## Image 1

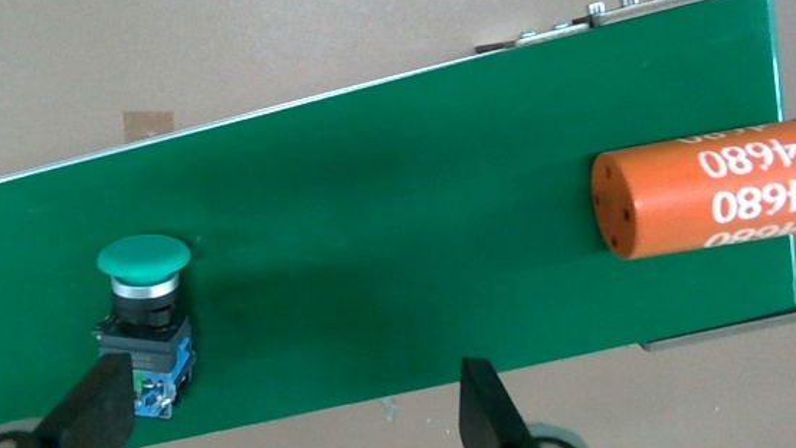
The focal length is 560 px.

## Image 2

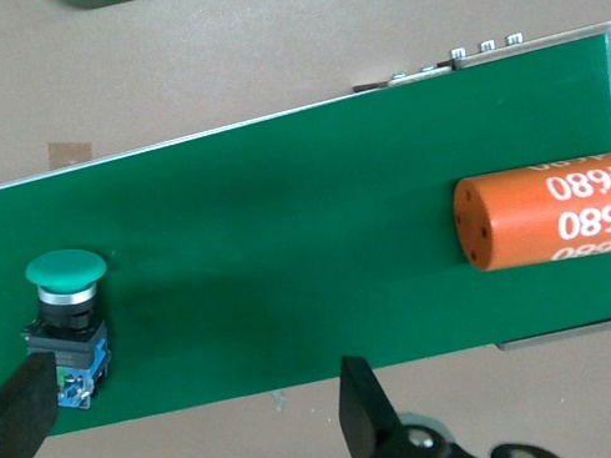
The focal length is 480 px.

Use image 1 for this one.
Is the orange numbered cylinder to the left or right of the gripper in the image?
right
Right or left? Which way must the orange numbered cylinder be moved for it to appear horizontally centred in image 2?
left
